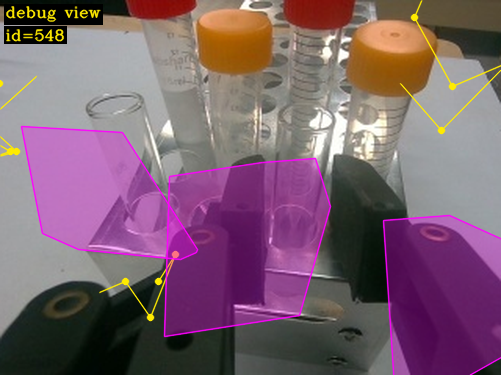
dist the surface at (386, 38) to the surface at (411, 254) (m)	0.052
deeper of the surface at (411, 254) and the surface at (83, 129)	surface at (83, 129)
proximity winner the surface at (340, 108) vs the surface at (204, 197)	surface at (204, 197)
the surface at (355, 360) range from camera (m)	0.138
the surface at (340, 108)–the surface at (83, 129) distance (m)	0.218
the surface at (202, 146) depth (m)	0.142
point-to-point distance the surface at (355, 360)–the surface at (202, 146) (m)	0.109
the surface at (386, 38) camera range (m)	0.081
